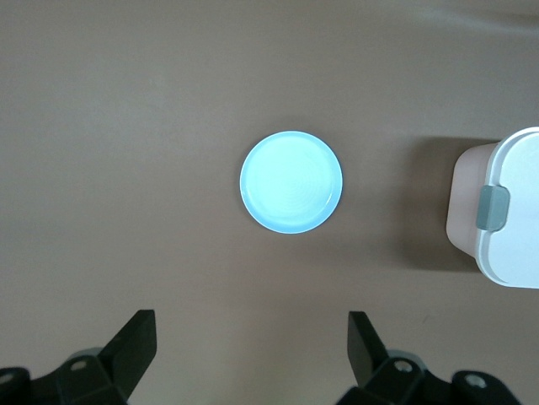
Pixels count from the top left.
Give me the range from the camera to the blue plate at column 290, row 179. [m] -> Approx. 0.606 metres.
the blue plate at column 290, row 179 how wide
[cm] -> Approx. 18.6 centimetres.
